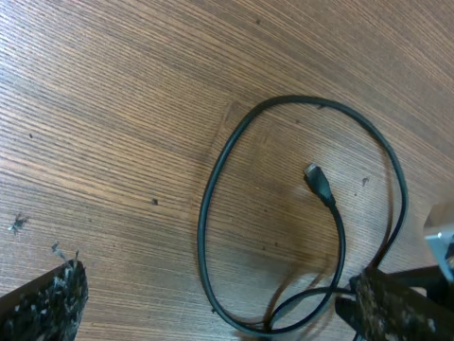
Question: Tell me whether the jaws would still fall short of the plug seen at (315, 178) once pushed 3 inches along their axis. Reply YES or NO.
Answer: YES

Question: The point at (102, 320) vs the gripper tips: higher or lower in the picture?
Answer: lower

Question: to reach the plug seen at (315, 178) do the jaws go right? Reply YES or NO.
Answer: YES

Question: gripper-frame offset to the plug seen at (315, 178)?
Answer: right by 2.9 inches, down by 1.8 inches, forward by 6.2 inches

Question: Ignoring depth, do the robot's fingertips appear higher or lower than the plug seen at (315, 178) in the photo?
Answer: lower

